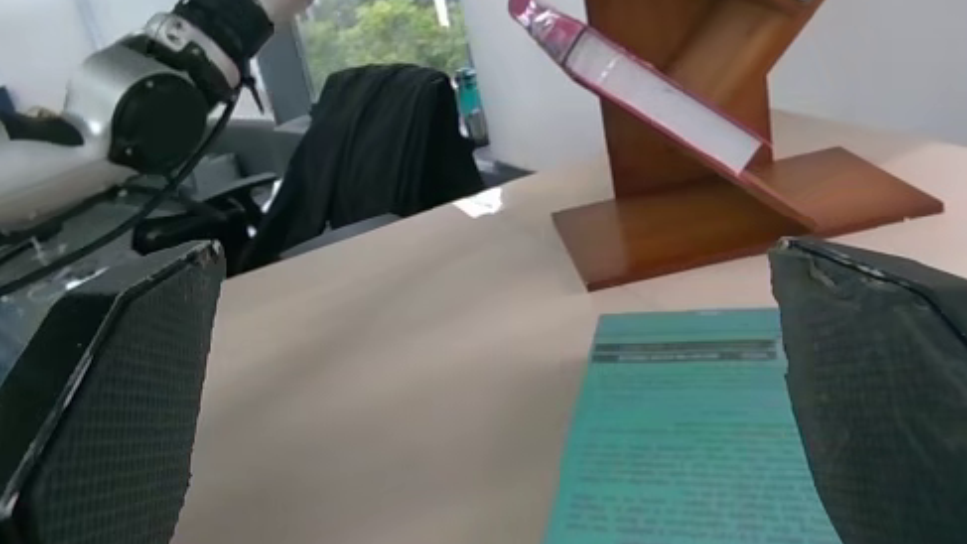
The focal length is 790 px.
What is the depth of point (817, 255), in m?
0.092
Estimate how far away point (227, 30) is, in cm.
49.6
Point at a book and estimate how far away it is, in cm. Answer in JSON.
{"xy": [622, 86], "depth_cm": 50.3}
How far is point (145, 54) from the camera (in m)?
0.477
